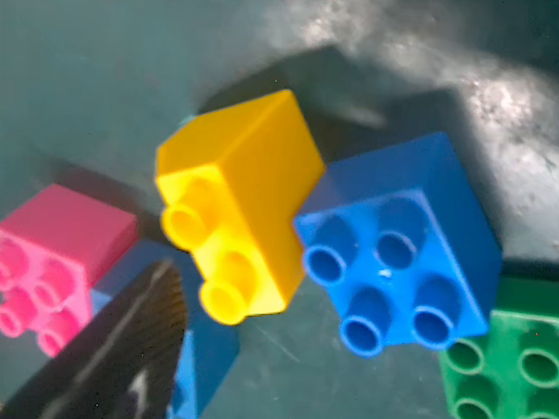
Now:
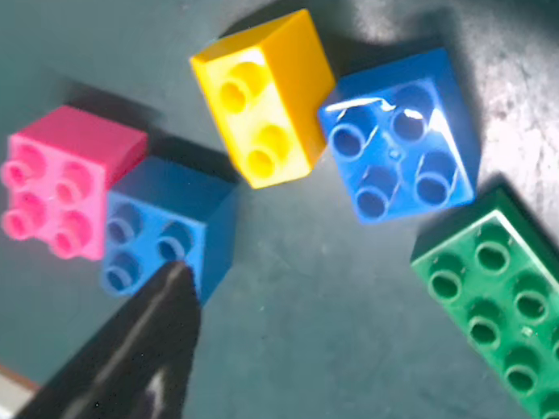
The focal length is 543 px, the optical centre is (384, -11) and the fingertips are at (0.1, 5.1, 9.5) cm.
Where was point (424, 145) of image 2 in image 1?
[418, 272]
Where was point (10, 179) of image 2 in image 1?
out of view
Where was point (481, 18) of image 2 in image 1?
[490, 95]
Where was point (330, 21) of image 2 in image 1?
[316, 100]
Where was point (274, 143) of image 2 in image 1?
[238, 278]
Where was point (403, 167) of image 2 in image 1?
[399, 289]
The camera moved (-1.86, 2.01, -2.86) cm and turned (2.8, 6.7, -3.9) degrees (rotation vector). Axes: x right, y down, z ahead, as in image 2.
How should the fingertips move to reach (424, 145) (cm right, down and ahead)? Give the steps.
Match in image 1: (418, 272)
Lens distortion: small
Corrected for the turn = (418, 272) rotated by (-2.8, -6.7, 3.9) degrees = (334, 307)
Disparity in y = 307 - 145 = 162 px
Pixels from centre = 307 - (-11) = 318 px
Depth = (focal length * move down - pixels from centre * move ahead) / disparity = (543 * 2.01 - 318 * (-2.86)) / 162 = (1091.43 - (-909.48)) / 162 = 2000.91 / 162 = 12.4 cm
Right of the camera ~ 0.9 cm
Down from the camera ~ 3.3 cm
Offset = (right, down, depth) - fingertips = (0.9, 3.3, 12.4) - (0.1, 5.1, 9.5) = (0.8, -1.8, 2.9) cm
Between the fingers? no
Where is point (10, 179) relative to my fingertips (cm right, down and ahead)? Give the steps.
Match in image 1: out of view, so can't triangulate
Depth by eye ~ 16.1 cm
Right of the camera ~ -11.2 cm
Down from the camera ~ 5.3 cm
Offset = (right, down, depth) - fingertips = (-11.2, 5.3, 16.1) - (0.1, 5.1, 9.5) = (-11.3, 0.2, 6.6) cm
Between the fingers? no
